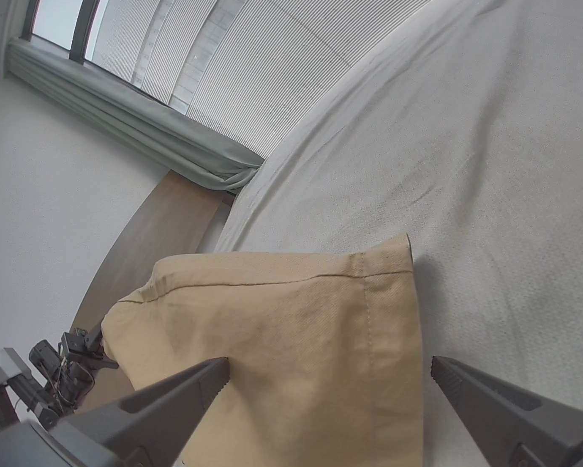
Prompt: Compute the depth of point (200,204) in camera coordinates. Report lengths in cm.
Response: Maybe 131.7 cm.

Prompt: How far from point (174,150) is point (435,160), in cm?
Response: About 139.2 cm, straight-line.

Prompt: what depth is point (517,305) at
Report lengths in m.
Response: About 0.066 m from the camera.

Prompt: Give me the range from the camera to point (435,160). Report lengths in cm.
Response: It's about 15.7 cm away.

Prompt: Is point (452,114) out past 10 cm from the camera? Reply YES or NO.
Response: YES

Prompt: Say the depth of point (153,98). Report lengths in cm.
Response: Around 117.4 cm.

